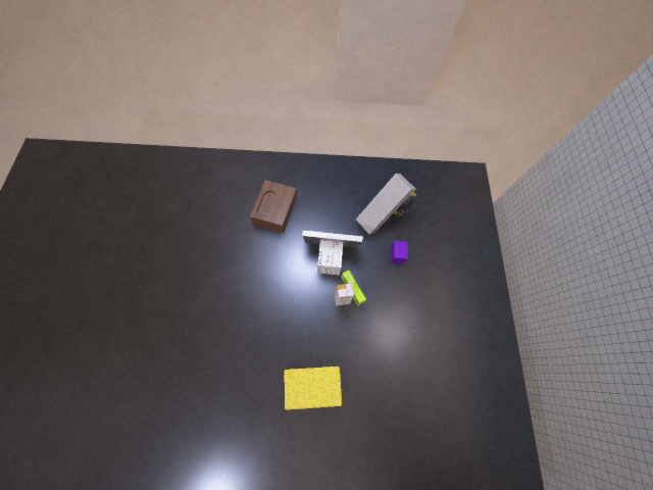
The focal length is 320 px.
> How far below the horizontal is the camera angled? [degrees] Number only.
68
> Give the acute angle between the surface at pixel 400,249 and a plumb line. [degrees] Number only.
90
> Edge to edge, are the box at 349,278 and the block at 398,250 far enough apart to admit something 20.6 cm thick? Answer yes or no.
No.
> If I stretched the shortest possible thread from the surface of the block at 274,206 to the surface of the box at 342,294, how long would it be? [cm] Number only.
17.4
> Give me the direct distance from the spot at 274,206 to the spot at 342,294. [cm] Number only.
24.3
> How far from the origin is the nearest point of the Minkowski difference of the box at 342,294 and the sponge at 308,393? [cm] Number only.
11.4
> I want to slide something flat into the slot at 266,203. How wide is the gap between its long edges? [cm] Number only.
2.8
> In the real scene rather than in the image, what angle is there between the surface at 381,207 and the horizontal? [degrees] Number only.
47
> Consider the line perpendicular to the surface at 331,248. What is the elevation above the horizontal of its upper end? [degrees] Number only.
90
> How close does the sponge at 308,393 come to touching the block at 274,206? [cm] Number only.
27.9
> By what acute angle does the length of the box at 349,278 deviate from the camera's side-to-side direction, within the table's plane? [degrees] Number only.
62
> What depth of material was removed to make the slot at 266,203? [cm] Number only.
0.6
